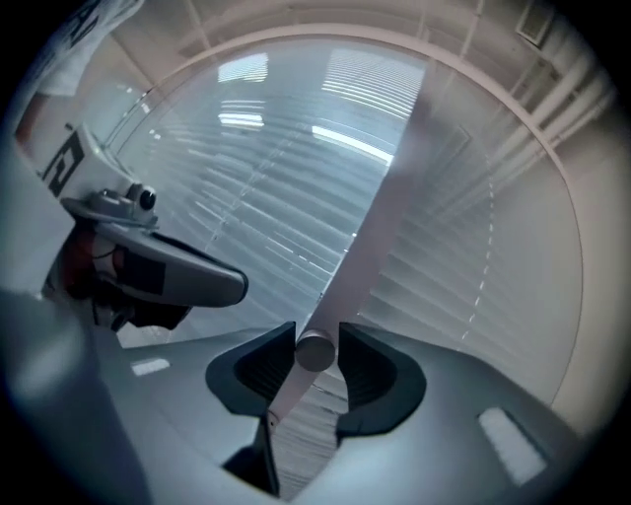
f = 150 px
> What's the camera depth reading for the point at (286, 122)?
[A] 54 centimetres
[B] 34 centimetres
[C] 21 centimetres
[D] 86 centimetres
C
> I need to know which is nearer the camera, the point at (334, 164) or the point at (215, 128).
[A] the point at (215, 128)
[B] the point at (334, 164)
B
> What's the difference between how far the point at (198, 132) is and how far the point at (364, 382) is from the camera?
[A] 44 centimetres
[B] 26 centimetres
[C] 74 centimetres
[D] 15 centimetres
D
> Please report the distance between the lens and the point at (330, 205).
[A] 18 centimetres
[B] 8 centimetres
A
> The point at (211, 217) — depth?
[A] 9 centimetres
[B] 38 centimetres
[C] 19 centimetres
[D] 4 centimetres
C
